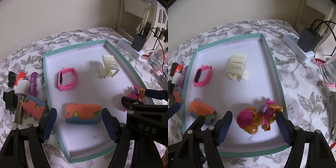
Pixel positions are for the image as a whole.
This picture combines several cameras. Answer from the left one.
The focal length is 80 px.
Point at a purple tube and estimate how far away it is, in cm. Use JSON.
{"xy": [33, 84], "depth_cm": 19.5}
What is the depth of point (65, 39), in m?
0.30
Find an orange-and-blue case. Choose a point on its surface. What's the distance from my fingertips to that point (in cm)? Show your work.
Where the fingertips would meet: at (78, 109), depth: about 13.1 cm
Orange-and-blue case: at (83, 115), depth: about 14.1 cm
Forward = object depth - fingertip depth = 14.1 - 13.1 = 1.0 cm
Right of the fingertips: about 0.9 cm
Down from the fingertips: about 1.3 cm
Total distance = sqrt(forward^2 + right^2 + down^2) = sqrt(1.0^2 + 0.9^2 + 1.3^2) = 1.9 cm
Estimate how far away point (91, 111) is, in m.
0.14
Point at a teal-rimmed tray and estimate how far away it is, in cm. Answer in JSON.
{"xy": [46, 82], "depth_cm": 17.3}
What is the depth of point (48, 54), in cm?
22.6
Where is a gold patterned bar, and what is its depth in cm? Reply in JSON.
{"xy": [19, 111], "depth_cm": 15.6}
